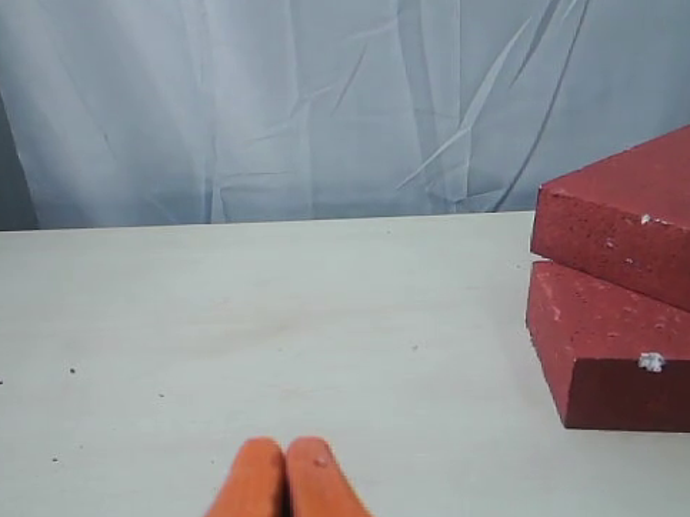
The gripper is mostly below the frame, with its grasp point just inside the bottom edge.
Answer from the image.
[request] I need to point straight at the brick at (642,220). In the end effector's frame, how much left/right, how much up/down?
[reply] right: 21.8 centimetres, then down: 2.9 centimetres
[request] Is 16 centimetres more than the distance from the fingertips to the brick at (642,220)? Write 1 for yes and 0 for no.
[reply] 0
